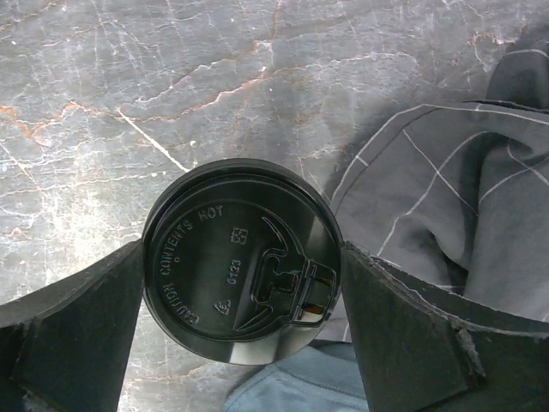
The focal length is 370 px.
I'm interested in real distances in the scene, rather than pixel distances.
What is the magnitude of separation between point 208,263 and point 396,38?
21.0 cm

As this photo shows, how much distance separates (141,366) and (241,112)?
205 millimetres

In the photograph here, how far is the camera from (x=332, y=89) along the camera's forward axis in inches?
10.25

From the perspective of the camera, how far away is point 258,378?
27.3 cm

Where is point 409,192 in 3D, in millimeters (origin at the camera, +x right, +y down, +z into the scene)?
(86, -9, 245)

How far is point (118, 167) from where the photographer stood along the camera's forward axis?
249mm

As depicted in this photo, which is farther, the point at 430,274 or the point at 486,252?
the point at 430,274

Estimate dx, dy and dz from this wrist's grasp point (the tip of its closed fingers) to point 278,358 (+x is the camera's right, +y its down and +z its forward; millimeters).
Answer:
(15, 47, 9)

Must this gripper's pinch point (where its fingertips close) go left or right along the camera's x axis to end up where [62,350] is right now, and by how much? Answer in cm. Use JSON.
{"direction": "left", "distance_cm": 3.3}

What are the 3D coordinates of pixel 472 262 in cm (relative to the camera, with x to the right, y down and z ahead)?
(12.7, 3.6, 24.9)

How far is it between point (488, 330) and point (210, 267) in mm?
103

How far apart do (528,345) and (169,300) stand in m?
0.125

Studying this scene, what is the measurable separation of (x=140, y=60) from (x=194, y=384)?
24.2 centimetres

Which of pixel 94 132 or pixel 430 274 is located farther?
pixel 430 274

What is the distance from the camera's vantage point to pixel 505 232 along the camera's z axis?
0.230 m

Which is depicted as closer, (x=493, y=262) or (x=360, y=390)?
(x=493, y=262)

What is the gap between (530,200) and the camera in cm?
22.2

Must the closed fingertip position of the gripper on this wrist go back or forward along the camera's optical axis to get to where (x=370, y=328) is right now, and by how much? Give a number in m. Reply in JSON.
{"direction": "back", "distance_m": 0.035}

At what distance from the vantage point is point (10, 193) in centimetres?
24.2

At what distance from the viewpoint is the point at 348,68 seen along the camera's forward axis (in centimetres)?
25.9

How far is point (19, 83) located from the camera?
23.1cm

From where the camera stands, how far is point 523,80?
0.259 meters

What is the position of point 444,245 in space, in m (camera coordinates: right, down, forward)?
(0.114, 0.027, 0.258)

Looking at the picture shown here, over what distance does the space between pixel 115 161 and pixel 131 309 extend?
0.498ft

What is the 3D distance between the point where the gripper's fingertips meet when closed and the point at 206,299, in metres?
0.025
